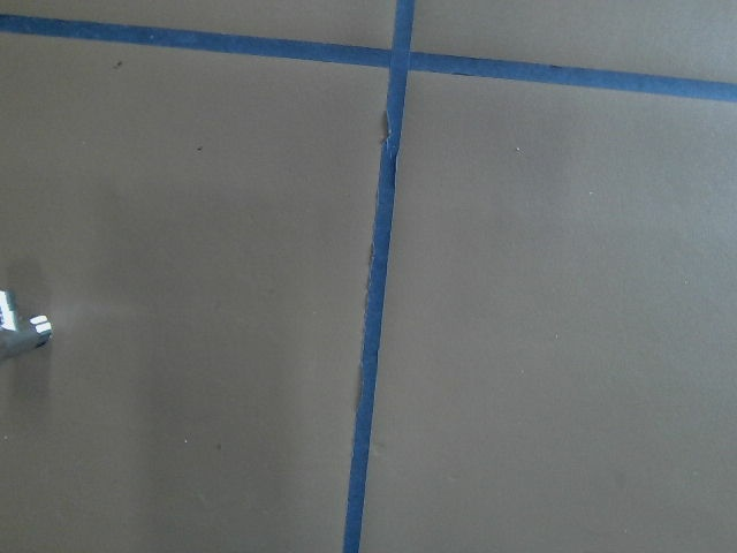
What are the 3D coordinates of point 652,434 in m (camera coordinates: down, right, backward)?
(0.098, 0.173, -0.326)

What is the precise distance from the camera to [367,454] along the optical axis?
326 mm

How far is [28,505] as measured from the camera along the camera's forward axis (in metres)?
0.33

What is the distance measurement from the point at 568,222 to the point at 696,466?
0.17 metres

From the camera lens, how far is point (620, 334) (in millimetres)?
320

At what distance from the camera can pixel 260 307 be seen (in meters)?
0.32

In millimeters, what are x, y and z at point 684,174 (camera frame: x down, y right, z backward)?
(-59, 184, -311)

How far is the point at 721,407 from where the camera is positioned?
1.064ft

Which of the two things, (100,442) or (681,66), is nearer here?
(681,66)

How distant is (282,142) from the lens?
0.31 metres

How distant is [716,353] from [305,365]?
0.25 m

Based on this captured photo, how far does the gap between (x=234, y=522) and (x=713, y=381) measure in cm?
30.6

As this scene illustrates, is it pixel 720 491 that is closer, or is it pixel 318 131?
pixel 318 131

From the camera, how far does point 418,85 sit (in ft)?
1.00

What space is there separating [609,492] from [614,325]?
10.5 cm

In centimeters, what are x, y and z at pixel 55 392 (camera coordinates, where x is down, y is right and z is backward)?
(7.1, -19.0, -32.2)

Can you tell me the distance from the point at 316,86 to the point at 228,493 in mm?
250

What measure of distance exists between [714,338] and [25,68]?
0.43 m

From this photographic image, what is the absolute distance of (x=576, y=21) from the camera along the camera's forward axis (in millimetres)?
302

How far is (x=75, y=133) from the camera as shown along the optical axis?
1.007 ft
